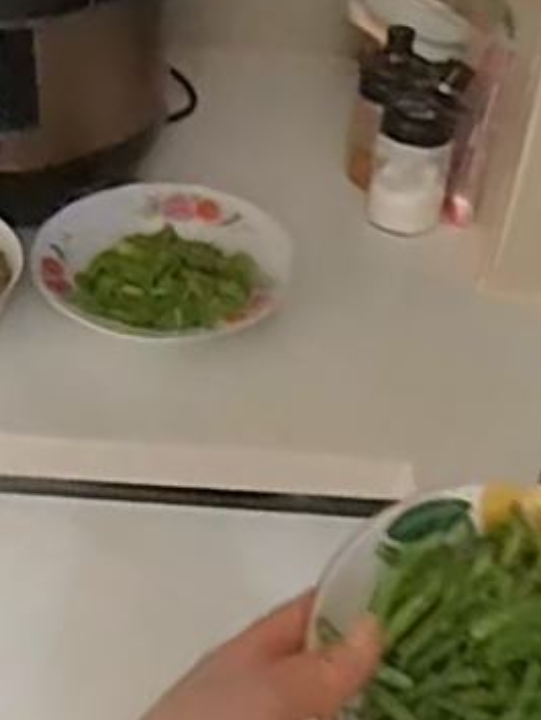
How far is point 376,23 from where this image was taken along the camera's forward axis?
1.071 metres

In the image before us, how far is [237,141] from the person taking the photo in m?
1.340

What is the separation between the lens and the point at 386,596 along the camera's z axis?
48.6cm

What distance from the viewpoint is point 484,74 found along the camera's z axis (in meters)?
0.993

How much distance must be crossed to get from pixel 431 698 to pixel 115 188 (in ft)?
1.997

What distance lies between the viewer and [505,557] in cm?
49.4

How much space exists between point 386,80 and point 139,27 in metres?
0.217

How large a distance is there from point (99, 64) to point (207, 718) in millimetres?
652

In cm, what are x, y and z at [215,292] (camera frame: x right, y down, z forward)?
(-4.2, -5.1, 92.4)

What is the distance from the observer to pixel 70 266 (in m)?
0.952

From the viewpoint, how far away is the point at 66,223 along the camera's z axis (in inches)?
38.00

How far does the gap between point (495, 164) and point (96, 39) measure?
337mm

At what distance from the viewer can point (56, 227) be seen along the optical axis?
3.144 feet

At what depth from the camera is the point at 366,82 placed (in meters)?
1.059

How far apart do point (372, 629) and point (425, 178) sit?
0.614 metres

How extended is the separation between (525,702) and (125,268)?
21.77 inches

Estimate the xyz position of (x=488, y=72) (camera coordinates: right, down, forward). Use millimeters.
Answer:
(175, -230, 992)

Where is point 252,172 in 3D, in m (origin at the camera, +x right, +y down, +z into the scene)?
(-0.021, -0.204, 1.337)
